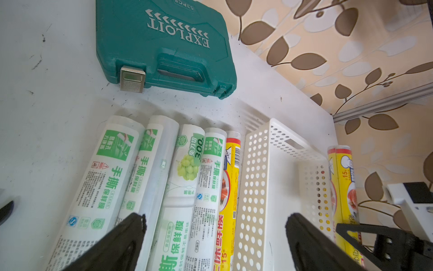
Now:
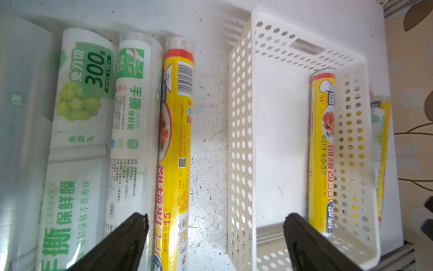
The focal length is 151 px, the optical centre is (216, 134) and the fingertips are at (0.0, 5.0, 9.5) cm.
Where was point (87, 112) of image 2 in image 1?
[193, 175]
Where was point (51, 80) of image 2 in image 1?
[173, 151]
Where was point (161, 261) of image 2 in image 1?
out of view
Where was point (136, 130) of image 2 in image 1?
[216, 189]
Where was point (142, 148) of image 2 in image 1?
[217, 202]
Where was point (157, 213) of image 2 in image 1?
[215, 253]
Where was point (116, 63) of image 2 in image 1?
[204, 144]
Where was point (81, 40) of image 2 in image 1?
[195, 131]
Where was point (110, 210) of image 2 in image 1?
[195, 246]
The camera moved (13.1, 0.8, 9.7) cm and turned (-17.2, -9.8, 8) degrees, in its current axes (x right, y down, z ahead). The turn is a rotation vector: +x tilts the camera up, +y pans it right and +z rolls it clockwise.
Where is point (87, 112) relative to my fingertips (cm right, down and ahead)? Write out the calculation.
Match in image 1: (193, 175)
Lens distortion: small
Without the rotation = (193, 175) rotated by (17.2, 9.8, -8) degrees = (222, 129)
Shift in x = 222 − 87 = 135 px
Pixels from centre = 222 − 216 = 6 px
Depth = (focal length × move right − pixels from centre × move ahead) / shift = (151 × 13.1 − 6 × 9.7) / 135 = (1978.1 − 58.2) / 135 = 1919.9 / 135 = 14.2 cm
Right of the camera = (x − centre x) × depth / focal length = (87 − 216) × 14.2 / 151 = -12.1 cm
Down from the camera = (y − centre y) × depth / focal length = (112 − 134) × 14.2 / 151 = -2.1 cm
From the fingertips = (right, down, depth) − fingertips = (-12.1, -2.1, 14.2) − (0.0, 5.0, 9.5) = (-12.1, -7.1, 4.7) cm
Would the fingertips close on that exact spot? no
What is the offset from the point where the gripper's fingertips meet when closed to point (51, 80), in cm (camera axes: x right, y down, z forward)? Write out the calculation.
Match in image 1: (173, 151)
Lens distortion: small
Without the rotation = (173, 151) rotated by (17.2, 9.8, -8) degrees = (199, 109)
Shift in x = 199 − 51 = 148 px
Pixels from centre = 199 − 216 = -17 px
Depth = (focal length × move right − pixels from centre × move ahead) / shift = (151 × 13.1 − (-17) × 9.7) / 148 = (1978.1 − (-164.9)) / 148 = 2143 / 148 = 14.5 cm
Right of the camera ≈ -15.8 cm
Down from the camera ≈ -4.9 cm
From the fingertips = (right, down, depth) − fingertips = (-15.8, -4.9, 14.5) − (0.0, 5.0, 9.5) = (-15.8, -9.9, 5.0) cm
Would the fingertips close on that exact spot? no
